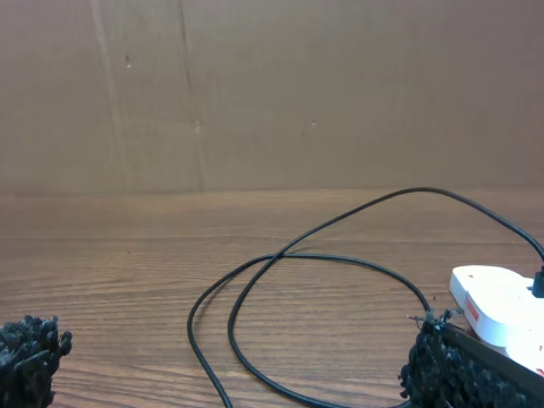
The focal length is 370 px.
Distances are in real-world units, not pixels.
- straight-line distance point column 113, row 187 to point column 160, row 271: 29.8 centimeters.
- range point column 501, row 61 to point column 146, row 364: 59.5 centimeters.
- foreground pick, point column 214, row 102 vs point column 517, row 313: Point column 517, row 313.
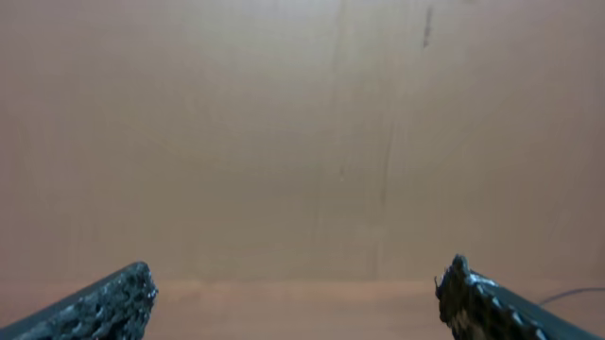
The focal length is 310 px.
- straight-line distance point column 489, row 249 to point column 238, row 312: 60.1 centimeters.
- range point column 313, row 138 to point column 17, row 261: 60.2 centimeters.
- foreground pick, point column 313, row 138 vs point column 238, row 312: Point column 238, row 312.
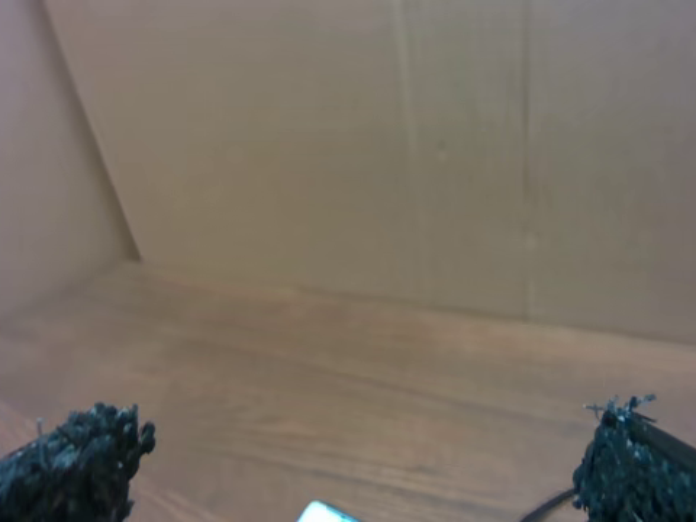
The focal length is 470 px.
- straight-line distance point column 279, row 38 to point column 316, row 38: 6.1 centimeters.
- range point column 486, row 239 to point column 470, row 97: 17.4 centimeters.
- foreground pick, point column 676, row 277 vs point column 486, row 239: Point column 676, row 277.
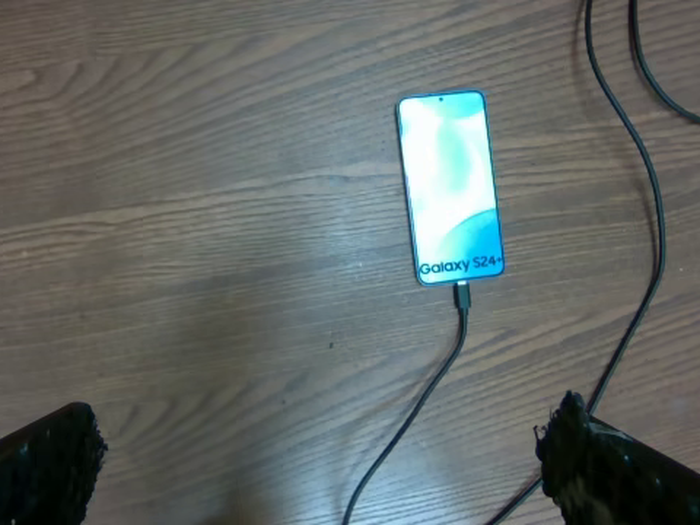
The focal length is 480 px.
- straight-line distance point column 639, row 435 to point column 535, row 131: 28.4 centimeters.
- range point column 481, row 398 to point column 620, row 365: 13.0 centimeters.
